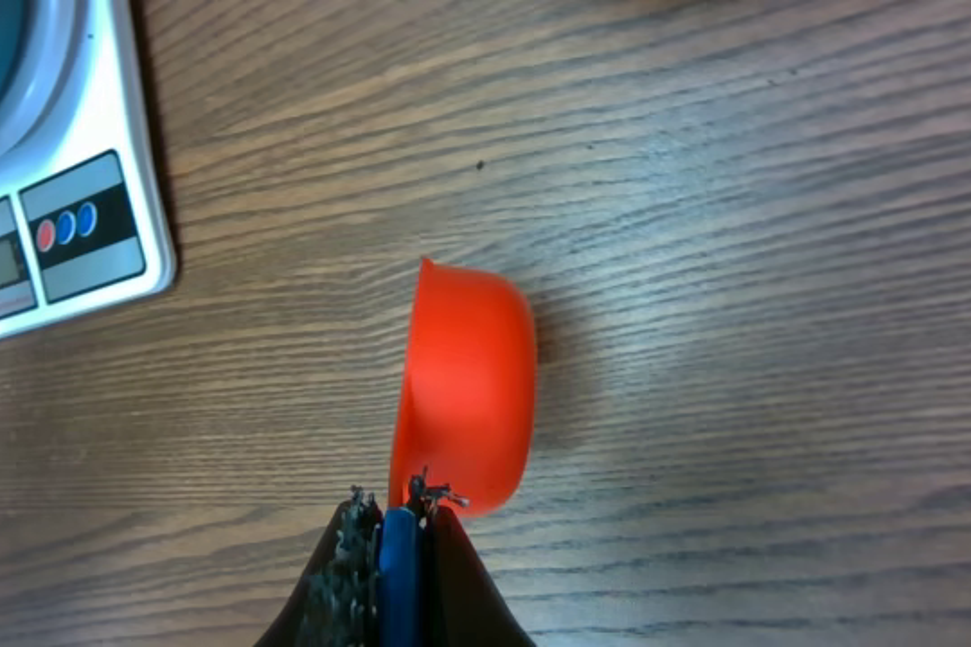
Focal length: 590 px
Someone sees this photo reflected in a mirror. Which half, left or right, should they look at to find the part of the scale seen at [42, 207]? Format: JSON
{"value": "right"}

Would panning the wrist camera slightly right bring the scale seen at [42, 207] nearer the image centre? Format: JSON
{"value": "no"}

